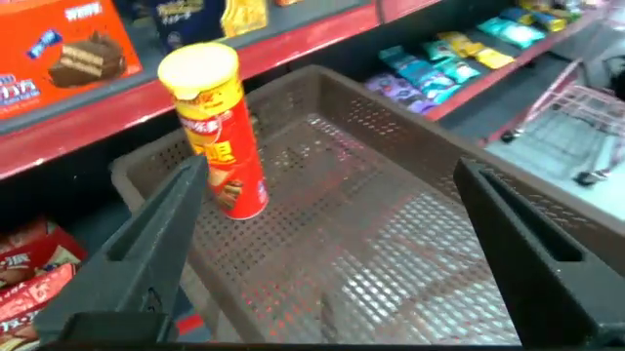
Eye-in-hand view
Query: How wide is the can, for grasping purposes (mm)? Number only.
Result: 70
Query: Need the can's length. Use mm. Number only.
Result: 223
